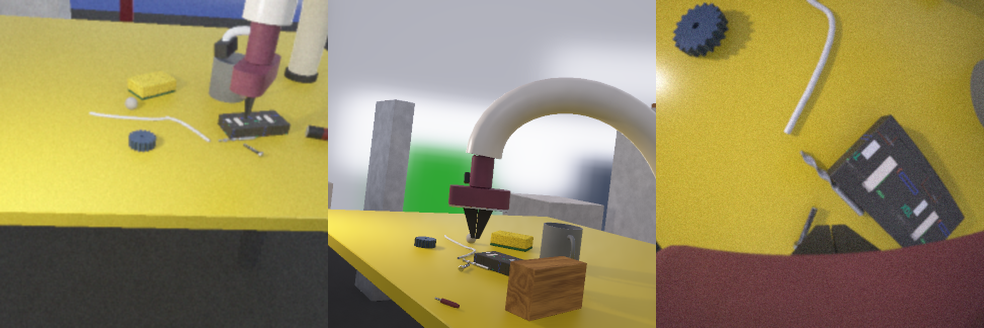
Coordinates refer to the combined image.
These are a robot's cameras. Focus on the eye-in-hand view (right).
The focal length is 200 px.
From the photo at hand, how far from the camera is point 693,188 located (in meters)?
0.166

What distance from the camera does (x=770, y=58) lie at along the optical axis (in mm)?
152

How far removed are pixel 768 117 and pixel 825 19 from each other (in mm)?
103

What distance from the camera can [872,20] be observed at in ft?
0.493

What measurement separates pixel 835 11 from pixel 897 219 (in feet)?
0.627

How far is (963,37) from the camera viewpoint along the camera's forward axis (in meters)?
0.155

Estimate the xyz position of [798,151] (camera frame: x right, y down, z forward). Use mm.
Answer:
(-17, -10, 166)

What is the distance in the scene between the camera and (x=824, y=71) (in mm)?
157

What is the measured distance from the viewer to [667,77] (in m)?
0.147

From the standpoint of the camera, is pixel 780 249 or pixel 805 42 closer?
pixel 805 42

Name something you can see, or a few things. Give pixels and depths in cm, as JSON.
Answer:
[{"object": "box", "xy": [897, 185], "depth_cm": 15.0}, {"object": "gear", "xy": [703, 33], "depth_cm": 12.6}, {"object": "bolt", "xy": [806, 226], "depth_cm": 16.9}]

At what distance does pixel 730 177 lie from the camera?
166 millimetres

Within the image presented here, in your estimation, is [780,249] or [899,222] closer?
[899,222]

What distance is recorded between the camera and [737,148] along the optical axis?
163mm

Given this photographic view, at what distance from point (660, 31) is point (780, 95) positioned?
16.7cm

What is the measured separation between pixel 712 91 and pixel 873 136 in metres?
0.141

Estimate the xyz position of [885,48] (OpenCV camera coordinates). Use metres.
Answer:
(0.059, -0.104, 0.155)
